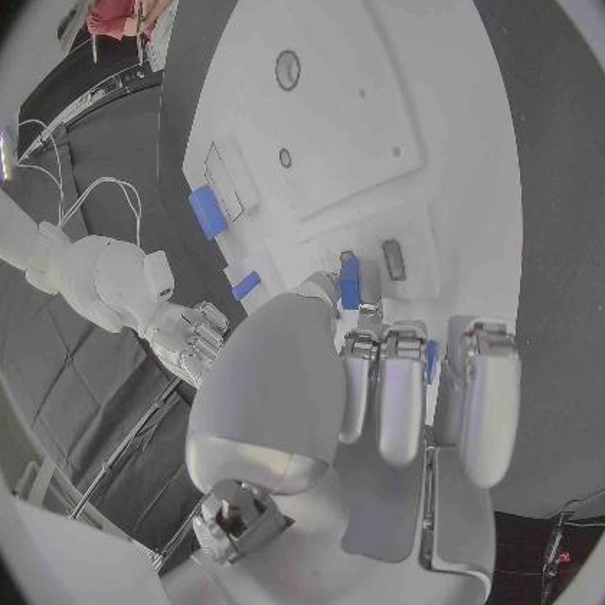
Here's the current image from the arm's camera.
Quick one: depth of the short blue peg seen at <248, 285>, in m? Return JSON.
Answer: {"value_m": 0.255}
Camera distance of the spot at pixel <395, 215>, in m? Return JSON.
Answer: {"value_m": 0.107}
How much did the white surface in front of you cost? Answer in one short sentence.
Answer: I can't tell its price from this photo.
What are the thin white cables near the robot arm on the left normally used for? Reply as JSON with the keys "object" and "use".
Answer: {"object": "thin white cables", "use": "carrying electrical power or data signals"}
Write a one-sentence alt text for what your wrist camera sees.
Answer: A robotic hand reaches over a white surface with several blue pieces on it, while another robot arm is visible on the left.
